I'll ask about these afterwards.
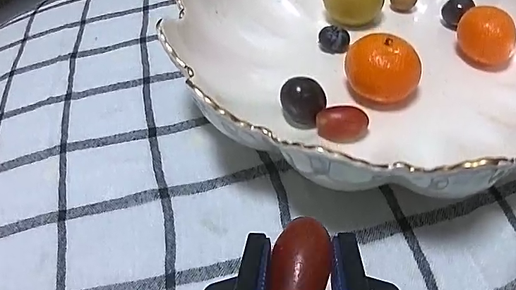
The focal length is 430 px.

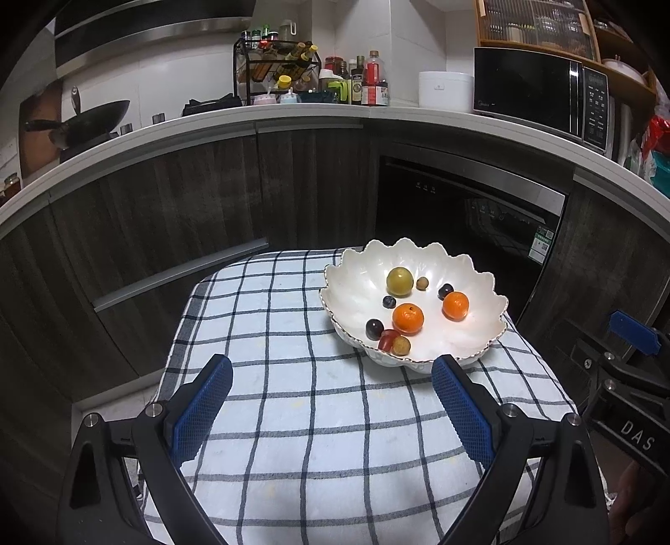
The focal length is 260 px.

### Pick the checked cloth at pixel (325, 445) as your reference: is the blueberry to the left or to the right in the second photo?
Right.

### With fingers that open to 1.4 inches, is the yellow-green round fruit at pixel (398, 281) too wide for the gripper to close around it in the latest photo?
Yep.

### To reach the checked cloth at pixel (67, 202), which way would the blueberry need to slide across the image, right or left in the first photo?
Left.

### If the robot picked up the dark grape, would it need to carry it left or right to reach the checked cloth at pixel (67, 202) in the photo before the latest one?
Left.

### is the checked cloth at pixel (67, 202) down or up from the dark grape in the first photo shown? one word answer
Down.

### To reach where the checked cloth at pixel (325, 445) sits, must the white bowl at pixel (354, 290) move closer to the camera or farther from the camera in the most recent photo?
Closer.

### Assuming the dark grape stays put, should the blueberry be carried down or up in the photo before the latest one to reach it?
Up.

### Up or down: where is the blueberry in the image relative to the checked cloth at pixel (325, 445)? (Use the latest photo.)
Up.

